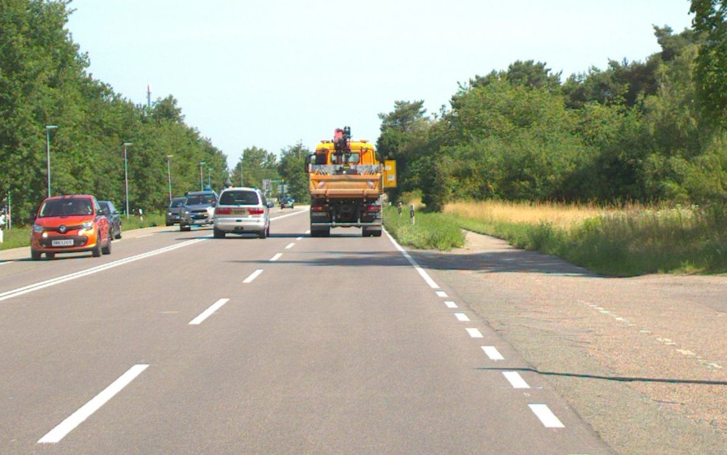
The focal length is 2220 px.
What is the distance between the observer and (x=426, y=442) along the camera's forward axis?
13.4 metres

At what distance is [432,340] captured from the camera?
2212cm

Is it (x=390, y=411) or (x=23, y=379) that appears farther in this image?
(x=23, y=379)

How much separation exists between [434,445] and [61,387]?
4.62 meters

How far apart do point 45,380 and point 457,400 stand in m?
3.64

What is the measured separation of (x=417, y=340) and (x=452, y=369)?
3482 mm

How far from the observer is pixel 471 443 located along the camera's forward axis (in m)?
13.3

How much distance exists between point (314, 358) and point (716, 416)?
5.13 m

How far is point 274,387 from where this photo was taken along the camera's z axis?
17.1 m

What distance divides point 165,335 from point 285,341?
5.21ft

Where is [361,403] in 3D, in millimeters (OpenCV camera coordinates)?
(-16, 1242, 15807)

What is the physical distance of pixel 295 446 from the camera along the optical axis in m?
13.2

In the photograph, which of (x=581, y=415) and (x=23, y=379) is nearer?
(x=581, y=415)

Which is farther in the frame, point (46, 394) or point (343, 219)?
point (343, 219)

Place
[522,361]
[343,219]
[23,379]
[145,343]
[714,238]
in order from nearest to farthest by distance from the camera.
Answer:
[23,379], [522,361], [145,343], [714,238], [343,219]

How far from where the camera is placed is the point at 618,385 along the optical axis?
58.5ft

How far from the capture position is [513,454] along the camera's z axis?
12.8 m

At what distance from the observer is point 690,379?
18.7 meters

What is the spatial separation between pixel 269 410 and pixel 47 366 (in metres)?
4.31

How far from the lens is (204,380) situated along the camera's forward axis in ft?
58.2

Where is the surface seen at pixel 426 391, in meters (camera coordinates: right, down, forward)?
(0.47, 1.22, 16.65)

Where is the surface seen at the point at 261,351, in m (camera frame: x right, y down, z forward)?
(-0.96, 1.15, 20.88)

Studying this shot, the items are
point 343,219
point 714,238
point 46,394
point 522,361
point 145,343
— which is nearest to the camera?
point 46,394
